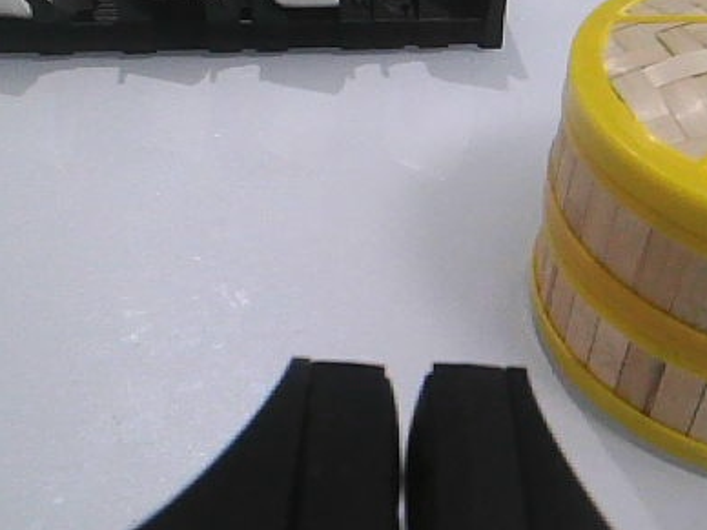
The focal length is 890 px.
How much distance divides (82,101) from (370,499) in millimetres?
568

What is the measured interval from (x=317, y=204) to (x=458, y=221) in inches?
3.30

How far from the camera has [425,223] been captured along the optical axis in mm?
520

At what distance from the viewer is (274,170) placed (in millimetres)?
556

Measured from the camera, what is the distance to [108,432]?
1.358ft

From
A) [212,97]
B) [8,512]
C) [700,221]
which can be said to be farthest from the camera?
[212,97]

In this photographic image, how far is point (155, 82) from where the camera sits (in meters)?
0.627

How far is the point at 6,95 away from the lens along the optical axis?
0.614 meters

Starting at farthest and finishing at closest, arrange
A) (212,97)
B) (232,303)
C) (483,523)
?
(212,97) > (232,303) > (483,523)

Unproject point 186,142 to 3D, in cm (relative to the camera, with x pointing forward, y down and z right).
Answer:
(57.6, -7.8, -10.6)

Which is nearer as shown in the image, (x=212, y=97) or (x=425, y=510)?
(x=425, y=510)

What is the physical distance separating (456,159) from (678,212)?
24.9 cm

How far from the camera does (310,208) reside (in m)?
0.529

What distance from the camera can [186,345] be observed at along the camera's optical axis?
1.478 feet

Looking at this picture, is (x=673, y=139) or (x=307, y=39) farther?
(x=307, y=39)

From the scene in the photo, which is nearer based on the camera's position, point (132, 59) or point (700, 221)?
point (700, 221)

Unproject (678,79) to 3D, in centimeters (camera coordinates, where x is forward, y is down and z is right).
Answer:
(35.7, -7.6, 13.3)

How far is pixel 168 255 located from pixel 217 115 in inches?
5.43

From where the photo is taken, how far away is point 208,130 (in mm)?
586

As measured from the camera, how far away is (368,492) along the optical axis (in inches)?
3.51

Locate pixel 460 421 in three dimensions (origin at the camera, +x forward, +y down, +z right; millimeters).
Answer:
(101, 18, 12)

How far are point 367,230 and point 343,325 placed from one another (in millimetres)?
76

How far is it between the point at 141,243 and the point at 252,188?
0.075 metres
